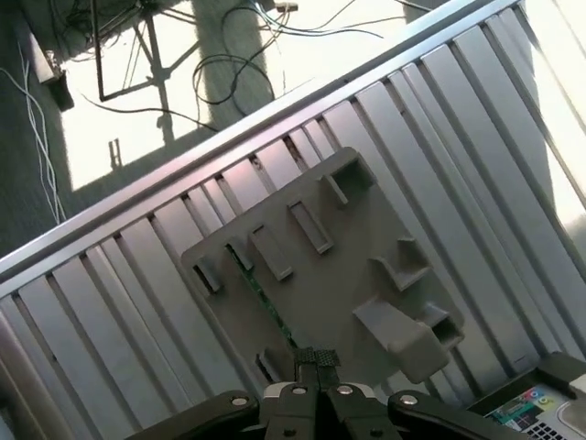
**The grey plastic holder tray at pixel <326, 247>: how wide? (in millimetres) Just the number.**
199

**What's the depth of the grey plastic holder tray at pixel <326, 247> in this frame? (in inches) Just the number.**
13.7

